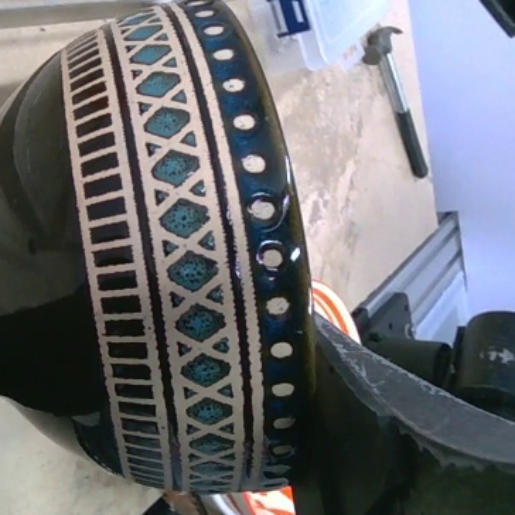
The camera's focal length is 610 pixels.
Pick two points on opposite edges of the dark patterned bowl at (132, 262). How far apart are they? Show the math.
Actual size ≈ 8.7 cm
Edge pixels: (94, 31), (162, 487)
Apparent size = √((162 − 94)² + (487 − 31)²) = 461 px
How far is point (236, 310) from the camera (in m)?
0.095
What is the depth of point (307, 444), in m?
0.108
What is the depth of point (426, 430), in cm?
7.5
